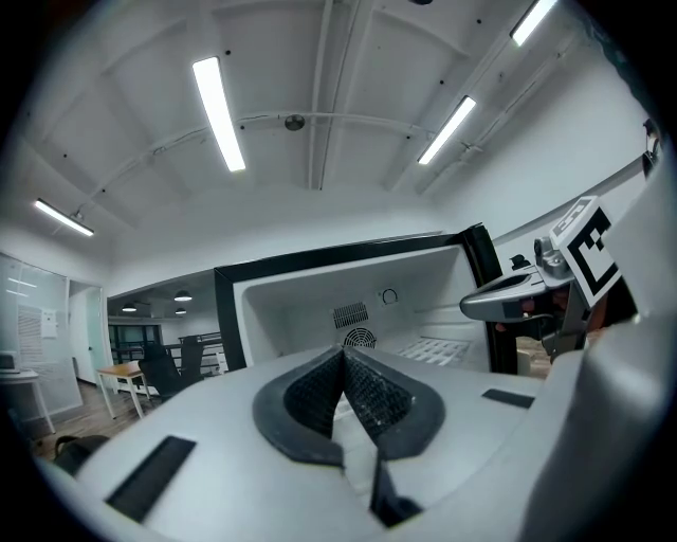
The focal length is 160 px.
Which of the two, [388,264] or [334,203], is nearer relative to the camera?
[388,264]

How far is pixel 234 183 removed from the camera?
228.4cm

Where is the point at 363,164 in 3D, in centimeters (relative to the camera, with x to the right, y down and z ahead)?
(43.4, -199.0, 260.6)

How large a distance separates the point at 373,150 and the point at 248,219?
246.0 cm

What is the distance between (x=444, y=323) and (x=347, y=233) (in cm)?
264.5

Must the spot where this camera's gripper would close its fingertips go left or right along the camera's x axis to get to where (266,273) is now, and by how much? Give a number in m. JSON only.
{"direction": "left", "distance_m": 0.088}

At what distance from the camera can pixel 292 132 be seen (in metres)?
1.767

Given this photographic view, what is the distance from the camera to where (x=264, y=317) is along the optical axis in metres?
0.217

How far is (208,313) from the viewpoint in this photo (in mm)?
3078

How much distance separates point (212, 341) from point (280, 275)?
249.1cm

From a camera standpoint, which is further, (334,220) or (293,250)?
(334,220)

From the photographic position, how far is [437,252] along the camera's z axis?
245mm

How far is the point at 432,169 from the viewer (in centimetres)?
275.2

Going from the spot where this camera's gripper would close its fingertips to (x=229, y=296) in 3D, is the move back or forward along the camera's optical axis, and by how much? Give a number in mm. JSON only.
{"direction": "forward", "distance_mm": 37}

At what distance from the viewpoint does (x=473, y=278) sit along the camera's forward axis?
24.5 cm

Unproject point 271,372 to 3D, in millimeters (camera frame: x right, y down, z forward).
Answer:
(-35, 51, 70)

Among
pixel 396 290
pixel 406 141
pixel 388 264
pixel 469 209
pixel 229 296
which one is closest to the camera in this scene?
pixel 229 296

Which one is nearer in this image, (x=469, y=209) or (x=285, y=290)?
(x=285, y=290)

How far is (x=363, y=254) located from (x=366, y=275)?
2.40 inches

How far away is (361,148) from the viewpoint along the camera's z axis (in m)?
2.254

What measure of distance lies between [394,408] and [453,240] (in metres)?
0.300

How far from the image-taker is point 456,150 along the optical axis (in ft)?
7.068

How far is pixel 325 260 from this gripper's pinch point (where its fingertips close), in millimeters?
103

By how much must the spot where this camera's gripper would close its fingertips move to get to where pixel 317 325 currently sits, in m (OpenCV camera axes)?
(-0.059, 0.071, 0.247)

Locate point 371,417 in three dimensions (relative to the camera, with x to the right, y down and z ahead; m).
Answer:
(0.019, 0.085, 0.073)

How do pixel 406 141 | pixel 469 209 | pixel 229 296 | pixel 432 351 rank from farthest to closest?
pixel 469 209 > pixel 406 141 > pixel 432 351 > pixel 229 296

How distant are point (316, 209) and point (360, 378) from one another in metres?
2.967
